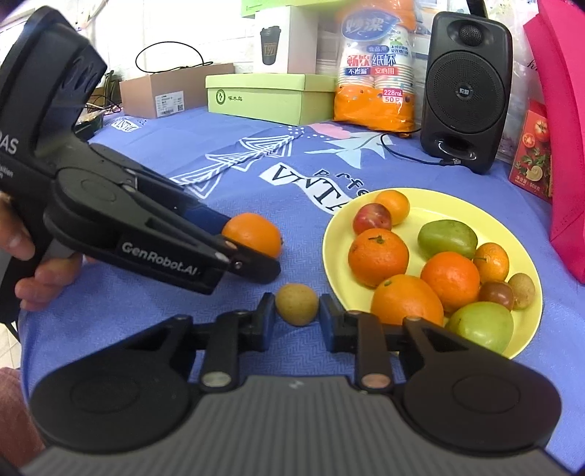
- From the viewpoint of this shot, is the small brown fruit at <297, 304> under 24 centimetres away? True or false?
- True.
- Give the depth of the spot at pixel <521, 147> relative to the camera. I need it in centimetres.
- Around 27.5 centimetres.
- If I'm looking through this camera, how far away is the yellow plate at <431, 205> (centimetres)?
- 25.0 centimetres from the camera.
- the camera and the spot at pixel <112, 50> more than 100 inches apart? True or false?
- False.
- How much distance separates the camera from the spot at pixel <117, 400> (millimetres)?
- 41 millimetres or so.
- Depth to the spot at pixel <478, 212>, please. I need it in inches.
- The depth is 8.9 inches.
